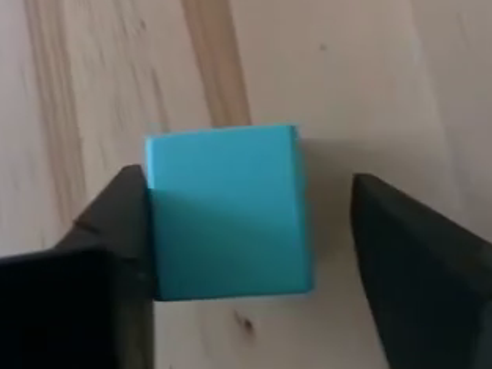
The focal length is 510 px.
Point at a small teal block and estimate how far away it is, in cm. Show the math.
Pixel: (225, 175)
Edge pixels: (221, 129), (237, 296)
Size in the image = √((237 - 221)² + (296 - 129)²) = 168 px
Real size ≈ 2.9 cm
Depth = focal length · real size / size in the image = 510 · 2.9 / 168 = 8.8 cm
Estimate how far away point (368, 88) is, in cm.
11.7
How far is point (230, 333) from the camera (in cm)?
11.1
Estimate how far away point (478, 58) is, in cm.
11.5
